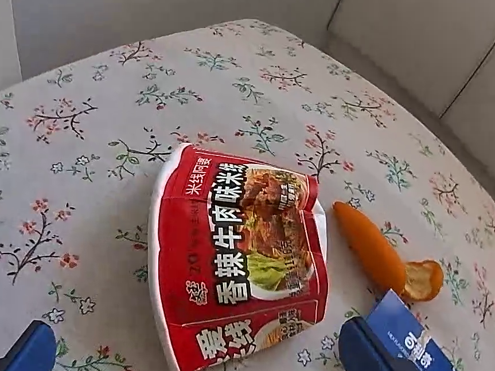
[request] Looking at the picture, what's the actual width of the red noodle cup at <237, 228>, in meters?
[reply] Roughly 0.085 m
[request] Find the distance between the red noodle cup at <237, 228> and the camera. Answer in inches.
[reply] Roughly 6.7 in
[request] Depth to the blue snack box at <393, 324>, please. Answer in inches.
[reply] Roughly 7.5 in
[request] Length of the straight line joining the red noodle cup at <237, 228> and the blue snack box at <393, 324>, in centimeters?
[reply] Roughly 12.1 cm
